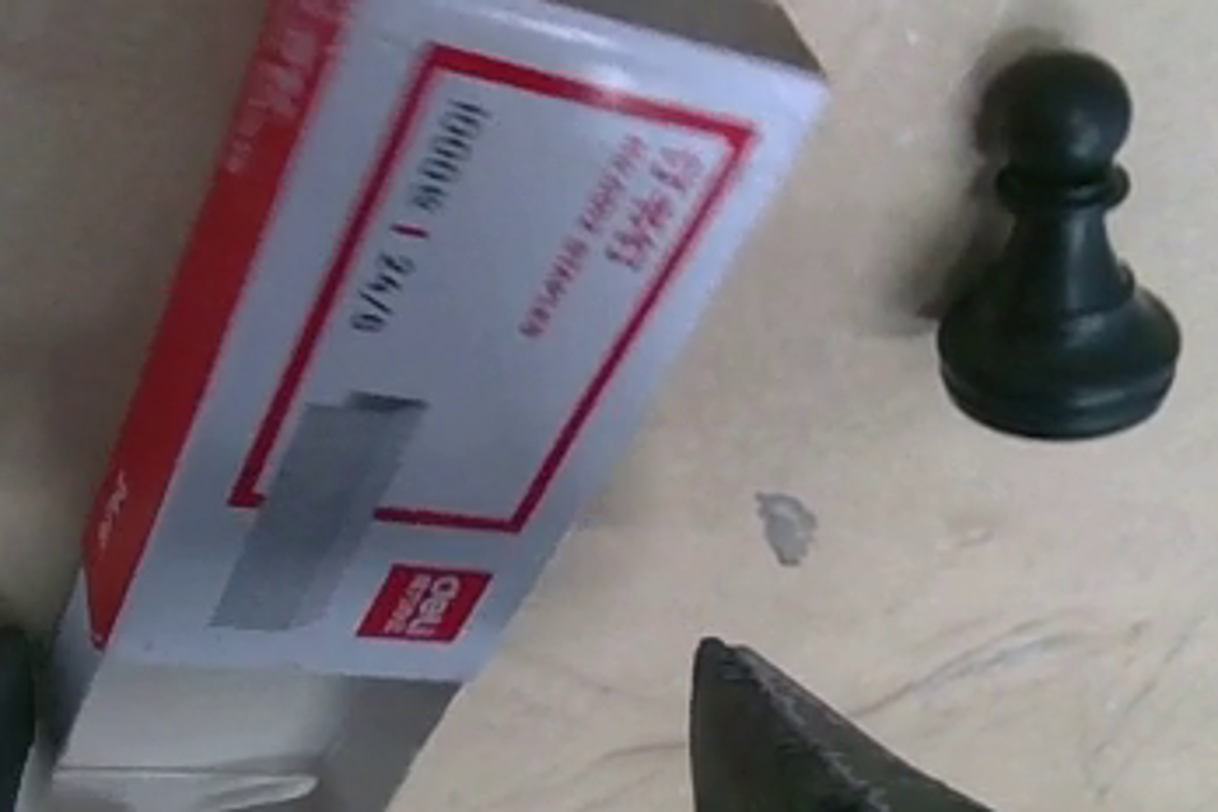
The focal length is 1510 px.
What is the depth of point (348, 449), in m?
0.12
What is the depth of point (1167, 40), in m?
0.13
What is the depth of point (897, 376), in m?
0.15
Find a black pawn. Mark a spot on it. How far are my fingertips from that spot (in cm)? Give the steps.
Where the fingertips would meet: at (358, 667), depth: about 14.8 cm
Black pawn: at (1062, 337), depth: about 13.4 cm
Forward = object depth - fingertip depth = 13.4 - 14.8 = -1.4 cm
Right of the fingertips: about 6.3 cm
Down from the fingertips: about -3.2 cm
Distance = sqrt(forward^2 + right^2 + down^2) = sqrt((-1.4)^2 + 6.3^2 + (-3.2)^2) = 7.2 cm
